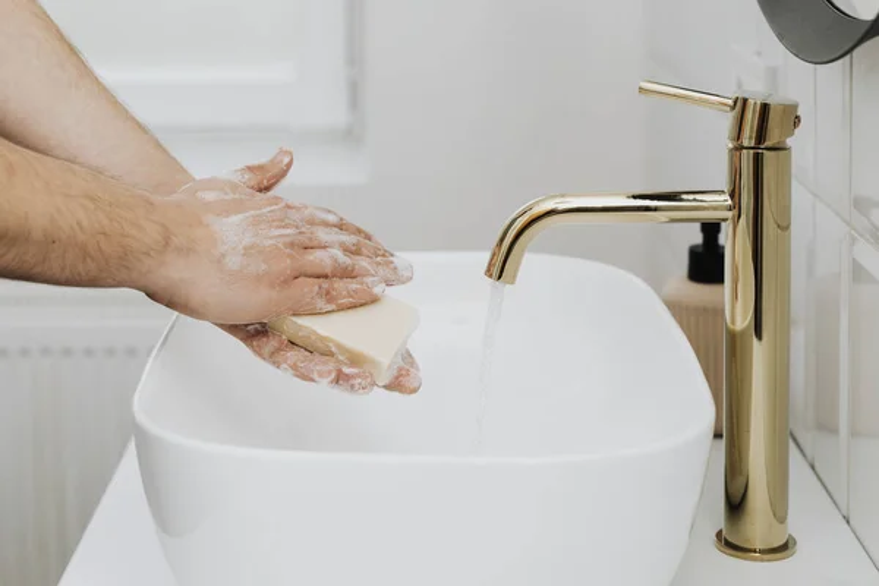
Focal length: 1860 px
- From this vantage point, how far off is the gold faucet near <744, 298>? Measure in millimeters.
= 1276
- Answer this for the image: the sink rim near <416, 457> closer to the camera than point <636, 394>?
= Yes.
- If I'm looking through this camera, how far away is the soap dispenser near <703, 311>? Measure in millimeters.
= 1506
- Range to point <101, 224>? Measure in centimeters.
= 127.0
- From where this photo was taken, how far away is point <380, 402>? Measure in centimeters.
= 147.0
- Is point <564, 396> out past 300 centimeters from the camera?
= No.
